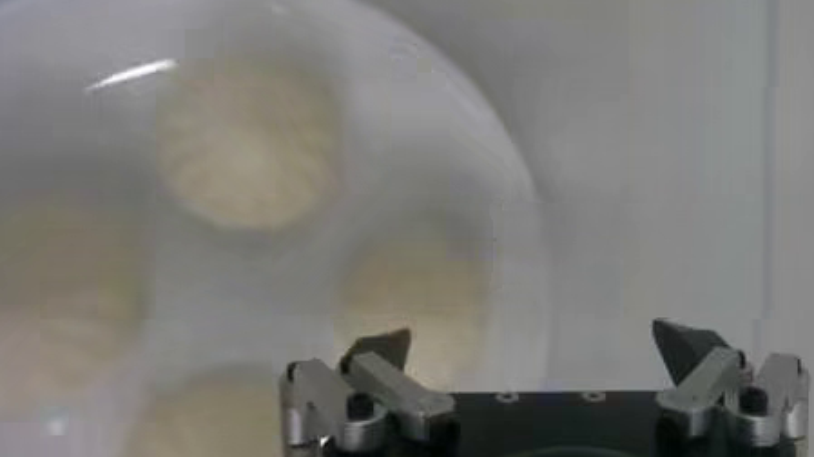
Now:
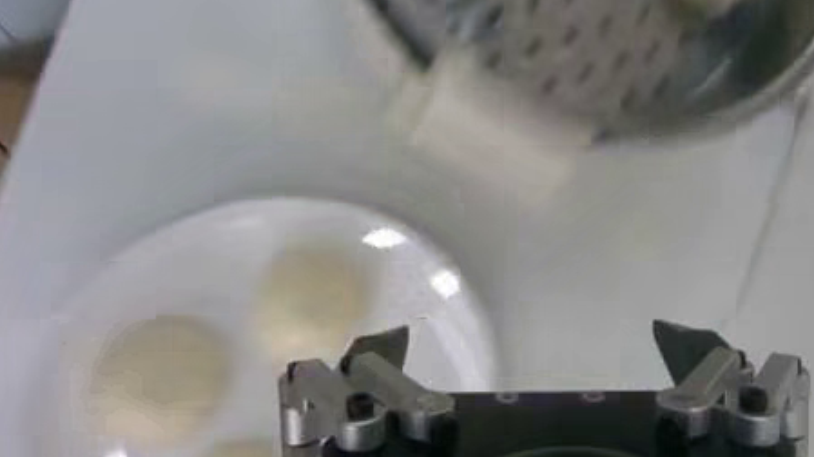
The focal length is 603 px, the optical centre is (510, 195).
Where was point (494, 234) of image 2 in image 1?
[477, 23]
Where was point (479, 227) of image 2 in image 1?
[456, 15]
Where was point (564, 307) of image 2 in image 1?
[585, 108]
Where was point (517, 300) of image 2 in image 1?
[528, 106]
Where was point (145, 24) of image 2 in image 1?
out of view
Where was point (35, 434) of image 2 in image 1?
out of view
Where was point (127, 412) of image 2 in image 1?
out of view
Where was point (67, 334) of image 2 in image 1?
out of view
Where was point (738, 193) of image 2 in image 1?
out of view
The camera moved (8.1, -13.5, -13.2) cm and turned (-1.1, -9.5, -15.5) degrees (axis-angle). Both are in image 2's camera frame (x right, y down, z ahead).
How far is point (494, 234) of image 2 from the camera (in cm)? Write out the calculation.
Same point in image 1: (477, 23)
Lens distortion: small
Without the rotation = (477, 23) rotated by (1.1, 9.5, 15.5) degrees = (626, 20)
Disparity in y = 20 - 234 = -214 px
Pixels from centre = 20 - 195 = -175 px
Depth = (focal length * move down - pixels from centre * move ahead) / disparity = (603 * (-13.5) - (-175) * (-13.2)) / (-214) = (-8140.5 - 2310) / (-214) = -10450.5 / (-214) = 48.8 cm
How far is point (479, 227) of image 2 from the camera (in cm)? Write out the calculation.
Same point in image 1: (456, 15)
Lens distortion: small
Without the rotation = (456, 15) rotated by (1.1, 9.5, 15.5) degrees = (607, 7)
Disparity in y = 7 - 227 = -220 px
Pixels from centre = 7 - 195 = -188 px
Depth = (focal length * move down - pixels from centre * move ahead) / disparity = (603 * (-13.5) - (-188) * (-13.2)) / (-220) = (-8140.5 - 2481.6) / (-220) = -10622.1 / (-220) = 48.3 cm
